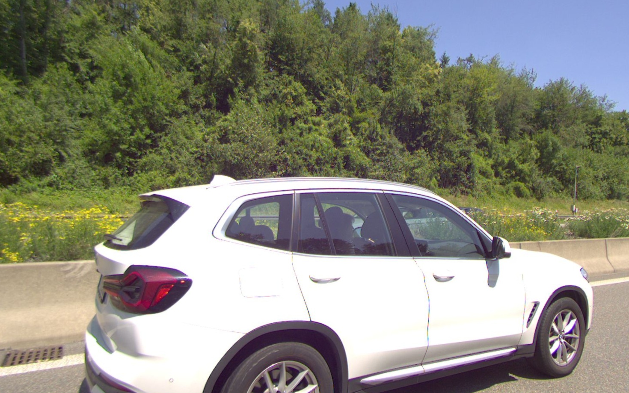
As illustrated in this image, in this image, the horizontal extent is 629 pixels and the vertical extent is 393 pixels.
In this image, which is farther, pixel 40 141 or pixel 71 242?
pixel 40 141

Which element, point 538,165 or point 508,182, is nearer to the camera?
point 508,182

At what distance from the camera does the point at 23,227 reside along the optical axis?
2004 mm

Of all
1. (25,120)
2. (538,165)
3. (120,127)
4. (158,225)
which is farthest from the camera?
(538,165)

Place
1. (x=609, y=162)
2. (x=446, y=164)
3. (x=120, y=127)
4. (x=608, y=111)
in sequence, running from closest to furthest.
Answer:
1. (x=120, y=127)
2. (x=446, y=164)
3. (x=609, y=162)
4. (x=608, y=111)

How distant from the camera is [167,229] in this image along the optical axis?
235 centimetres

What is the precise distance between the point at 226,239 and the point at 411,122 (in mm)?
53592

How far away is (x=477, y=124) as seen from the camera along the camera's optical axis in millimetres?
61190

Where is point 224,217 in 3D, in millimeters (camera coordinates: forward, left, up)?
(3457, 742, -167)

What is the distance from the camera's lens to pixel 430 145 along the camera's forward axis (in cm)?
4961

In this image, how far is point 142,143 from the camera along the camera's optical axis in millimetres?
33109

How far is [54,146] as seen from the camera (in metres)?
27.4

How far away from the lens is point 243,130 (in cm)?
3183

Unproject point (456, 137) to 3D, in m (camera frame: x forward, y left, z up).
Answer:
(50.93, -17.17, 6.87)

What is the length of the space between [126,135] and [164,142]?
3.47 metres

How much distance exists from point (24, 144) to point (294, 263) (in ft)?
101

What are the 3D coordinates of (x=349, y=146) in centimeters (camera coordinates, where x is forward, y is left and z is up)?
(4119, -342, 462)

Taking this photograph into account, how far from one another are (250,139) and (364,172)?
43.9ft

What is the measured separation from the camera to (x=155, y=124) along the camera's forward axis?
114 feet

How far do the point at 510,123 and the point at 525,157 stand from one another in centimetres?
1440

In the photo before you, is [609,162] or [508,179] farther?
[609,162]

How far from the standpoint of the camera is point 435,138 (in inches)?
1941

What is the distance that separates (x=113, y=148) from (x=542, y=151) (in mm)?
52982
